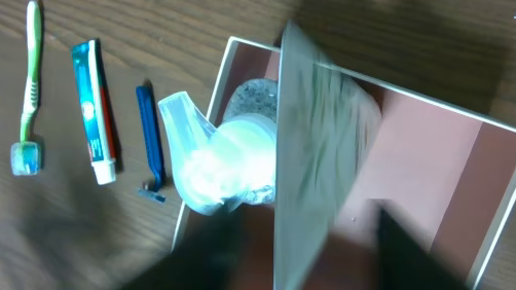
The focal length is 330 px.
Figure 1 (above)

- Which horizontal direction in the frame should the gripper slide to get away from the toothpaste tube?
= right
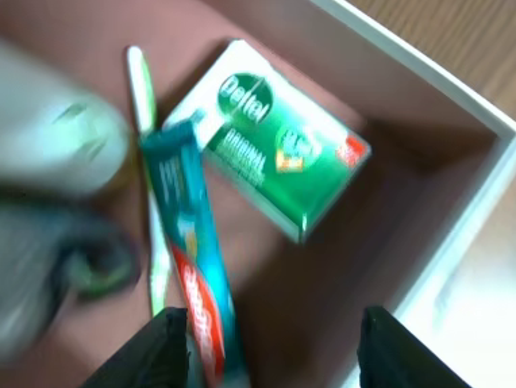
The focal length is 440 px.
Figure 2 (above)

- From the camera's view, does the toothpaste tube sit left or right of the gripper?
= left
